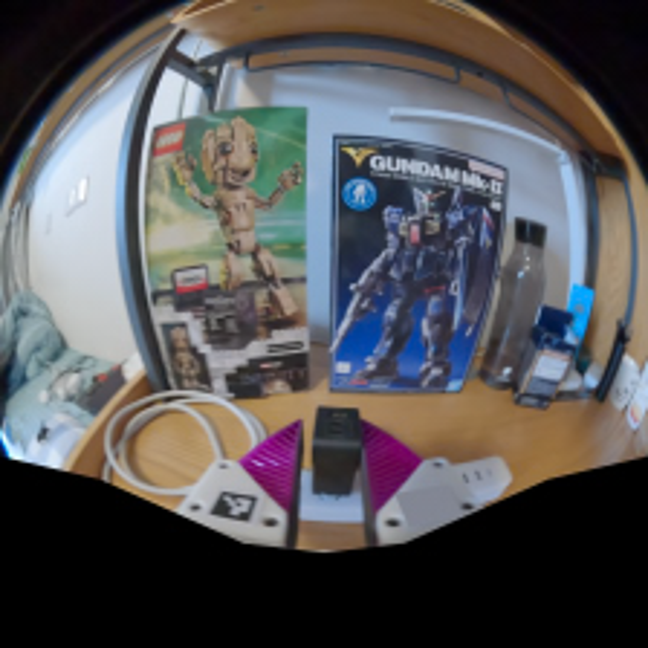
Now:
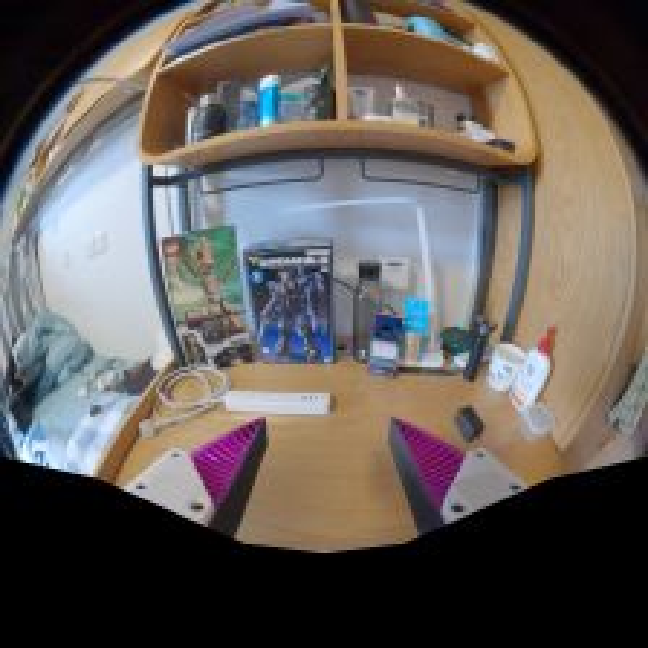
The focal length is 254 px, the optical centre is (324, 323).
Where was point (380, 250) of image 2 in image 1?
hidden
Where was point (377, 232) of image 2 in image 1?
hidden
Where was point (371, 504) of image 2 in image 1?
out of view
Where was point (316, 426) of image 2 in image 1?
hidden
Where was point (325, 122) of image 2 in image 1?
out of view
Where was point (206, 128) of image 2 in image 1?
out of view
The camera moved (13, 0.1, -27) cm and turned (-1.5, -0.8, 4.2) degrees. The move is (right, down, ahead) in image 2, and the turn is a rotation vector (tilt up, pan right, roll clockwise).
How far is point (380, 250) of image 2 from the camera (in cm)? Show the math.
Same point in image 1: hidden, so can't triangulate
Depth ≈ 68.0 cm
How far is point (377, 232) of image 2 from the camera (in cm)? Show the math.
Same point in image 1: hidden, so can't triangulate
Depth ≈ 65.9 cm
